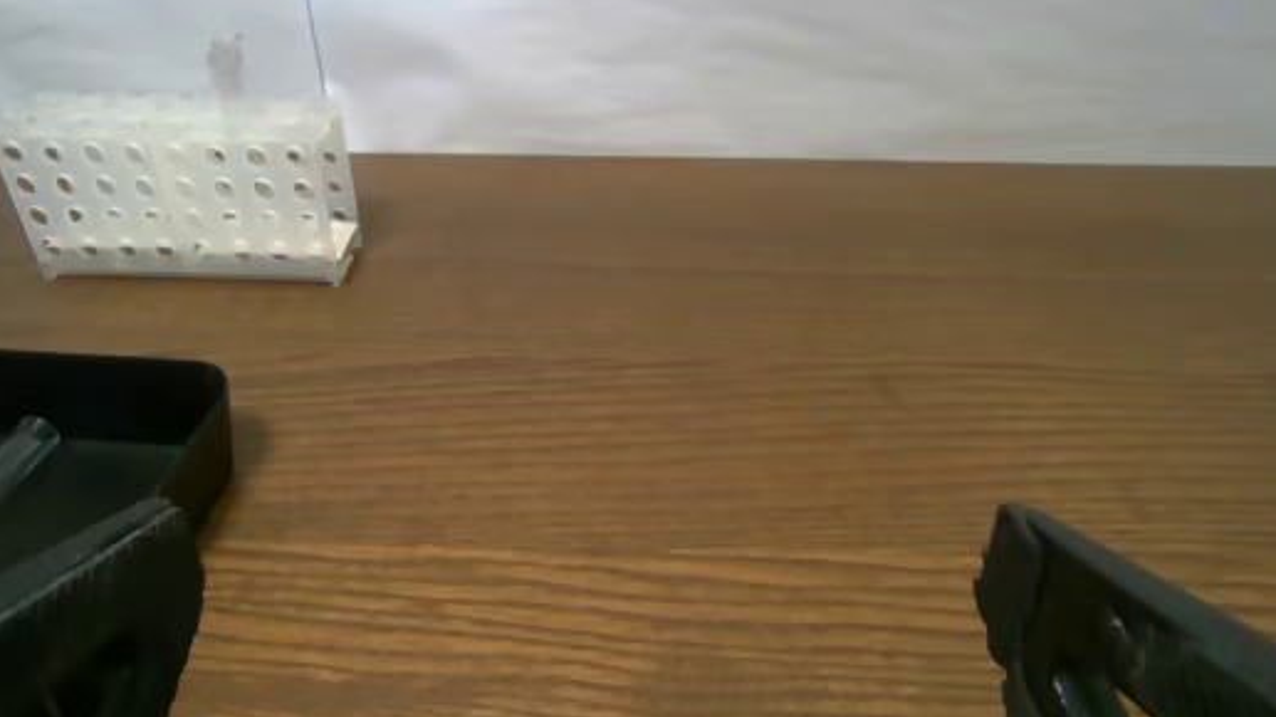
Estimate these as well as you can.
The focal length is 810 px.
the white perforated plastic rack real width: 102 millimeters
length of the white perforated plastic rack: 188 millimeters
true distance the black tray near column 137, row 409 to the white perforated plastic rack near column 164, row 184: 158 millimeters
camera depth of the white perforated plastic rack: 443 millimeters
